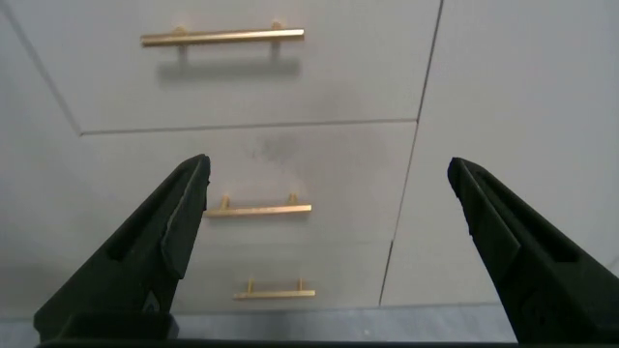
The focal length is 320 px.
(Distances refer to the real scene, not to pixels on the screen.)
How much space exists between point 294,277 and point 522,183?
1.250 feet

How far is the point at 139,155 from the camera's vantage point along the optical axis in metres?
0.355

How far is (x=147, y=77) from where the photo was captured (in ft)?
0.973

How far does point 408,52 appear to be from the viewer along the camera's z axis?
296 mm

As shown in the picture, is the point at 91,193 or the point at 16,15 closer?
the point at 16,15

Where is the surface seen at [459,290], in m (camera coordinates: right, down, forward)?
(0.303, 0.232, 0.624)

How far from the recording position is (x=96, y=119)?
321 mm

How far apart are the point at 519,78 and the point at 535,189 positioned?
200mm

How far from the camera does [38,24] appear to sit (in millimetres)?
262

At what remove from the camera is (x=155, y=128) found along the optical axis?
0.333m

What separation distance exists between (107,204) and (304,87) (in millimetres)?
300

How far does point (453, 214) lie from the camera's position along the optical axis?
46.2cm

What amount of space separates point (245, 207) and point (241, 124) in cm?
12.9

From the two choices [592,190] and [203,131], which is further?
[592,190]

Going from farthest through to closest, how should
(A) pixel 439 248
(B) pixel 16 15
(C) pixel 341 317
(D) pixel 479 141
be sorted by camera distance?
(C) pixel 341 317
(A) pixel 439 248
(D) pixel 479 141
(B) pixel 16 15

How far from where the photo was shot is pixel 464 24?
282 millimetres

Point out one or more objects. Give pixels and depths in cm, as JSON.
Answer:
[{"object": "drawer fronts", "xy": [261, 154], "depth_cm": 36.4}]

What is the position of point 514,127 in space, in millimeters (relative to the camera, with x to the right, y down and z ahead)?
(240, -55, 363)
